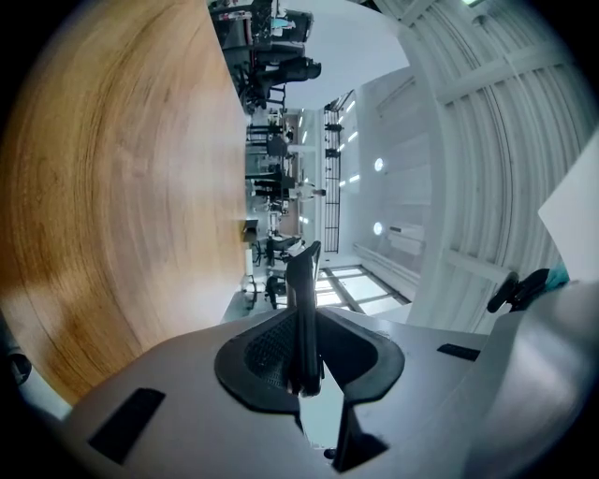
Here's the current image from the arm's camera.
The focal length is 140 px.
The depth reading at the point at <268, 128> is 2.70 m.
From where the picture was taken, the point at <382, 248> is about 5.82 m away.
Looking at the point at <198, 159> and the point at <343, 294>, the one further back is the point at <343, 294>.
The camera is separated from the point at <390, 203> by 5.48 m.
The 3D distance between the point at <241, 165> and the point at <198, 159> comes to 0.51 m.
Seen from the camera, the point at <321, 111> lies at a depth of 5.07 m.
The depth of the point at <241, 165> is 0.77 m.
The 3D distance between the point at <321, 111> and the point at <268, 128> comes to 4.26 m.
